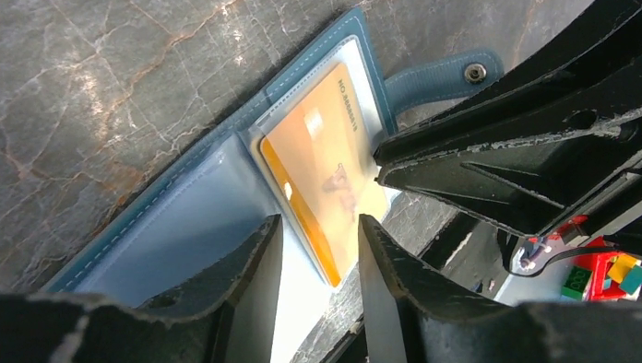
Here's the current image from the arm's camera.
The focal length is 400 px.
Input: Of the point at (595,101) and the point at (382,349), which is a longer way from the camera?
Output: point at (595,101)
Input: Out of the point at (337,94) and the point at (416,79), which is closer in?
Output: point at (337,94)
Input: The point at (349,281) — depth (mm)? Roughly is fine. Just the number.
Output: 207
